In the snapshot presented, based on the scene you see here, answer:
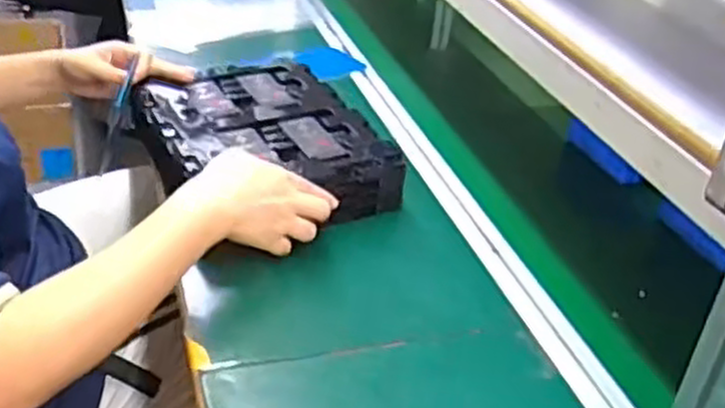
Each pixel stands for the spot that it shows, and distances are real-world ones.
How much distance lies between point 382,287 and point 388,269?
23 millimetres

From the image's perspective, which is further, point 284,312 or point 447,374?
point 284,312

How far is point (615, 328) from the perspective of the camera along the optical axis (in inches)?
29.50

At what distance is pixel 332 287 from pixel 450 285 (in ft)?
0.37

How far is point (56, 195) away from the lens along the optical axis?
3.490 ft

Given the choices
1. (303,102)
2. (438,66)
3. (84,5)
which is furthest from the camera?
(84,5)

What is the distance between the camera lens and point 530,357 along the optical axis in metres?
0.70

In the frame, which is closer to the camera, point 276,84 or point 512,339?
point 512,339

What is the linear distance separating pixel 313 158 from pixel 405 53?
0.90 meters

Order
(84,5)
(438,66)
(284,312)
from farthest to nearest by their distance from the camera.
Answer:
(84,5) > (438,66) > (284,312)

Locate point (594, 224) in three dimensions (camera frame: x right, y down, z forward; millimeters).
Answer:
(296, 25, 1027)

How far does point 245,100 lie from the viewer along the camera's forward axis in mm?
922

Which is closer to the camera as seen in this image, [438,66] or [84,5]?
[438,66]

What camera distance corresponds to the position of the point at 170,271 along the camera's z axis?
2.208ft

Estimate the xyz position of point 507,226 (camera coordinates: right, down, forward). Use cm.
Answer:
(16.2, 2.5, 90.4)

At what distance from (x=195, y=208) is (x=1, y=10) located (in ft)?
6.33

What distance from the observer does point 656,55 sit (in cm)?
104.3

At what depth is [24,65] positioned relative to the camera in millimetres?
951

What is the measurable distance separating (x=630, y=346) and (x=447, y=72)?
3.254ft

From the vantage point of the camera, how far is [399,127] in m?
1.04

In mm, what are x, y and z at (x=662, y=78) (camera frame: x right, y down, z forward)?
(390, -163, 1045)

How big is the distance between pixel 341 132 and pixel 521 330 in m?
0.29

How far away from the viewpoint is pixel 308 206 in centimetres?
74.4
